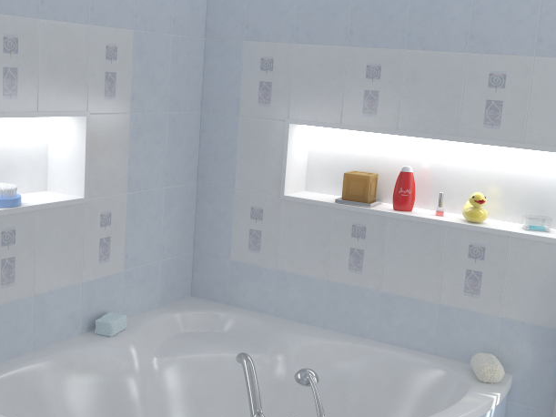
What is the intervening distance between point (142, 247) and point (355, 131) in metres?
1.06

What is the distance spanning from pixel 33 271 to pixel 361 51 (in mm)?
1563

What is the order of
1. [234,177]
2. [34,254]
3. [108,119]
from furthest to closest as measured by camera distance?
[234,177] > [108,119] > [34,254]

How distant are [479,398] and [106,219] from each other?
1.60 meters

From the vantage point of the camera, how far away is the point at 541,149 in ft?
9.85

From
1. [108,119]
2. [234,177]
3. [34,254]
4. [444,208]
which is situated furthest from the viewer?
[234,177]

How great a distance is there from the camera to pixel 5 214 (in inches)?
110

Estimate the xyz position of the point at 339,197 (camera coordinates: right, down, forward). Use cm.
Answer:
(28, -5, 363)

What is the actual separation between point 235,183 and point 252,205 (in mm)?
133

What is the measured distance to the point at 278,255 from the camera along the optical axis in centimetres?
363

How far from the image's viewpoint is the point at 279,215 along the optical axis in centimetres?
360

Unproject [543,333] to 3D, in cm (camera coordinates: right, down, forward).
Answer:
(101, 48, 308)

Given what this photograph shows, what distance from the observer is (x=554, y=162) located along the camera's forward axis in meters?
3.17

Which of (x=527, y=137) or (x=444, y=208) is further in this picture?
(x=444, y=208)

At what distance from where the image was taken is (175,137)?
3.60m

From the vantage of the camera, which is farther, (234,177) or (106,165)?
(234,177)

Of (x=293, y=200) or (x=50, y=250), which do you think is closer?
(x=50, y=250)

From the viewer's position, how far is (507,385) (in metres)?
3.04

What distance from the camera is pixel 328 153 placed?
12.0ft

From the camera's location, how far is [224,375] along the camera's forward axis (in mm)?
3376

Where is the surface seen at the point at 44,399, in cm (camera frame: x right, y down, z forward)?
(-85, 70, 293)

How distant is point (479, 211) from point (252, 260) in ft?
3.50

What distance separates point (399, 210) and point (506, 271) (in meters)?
0.51
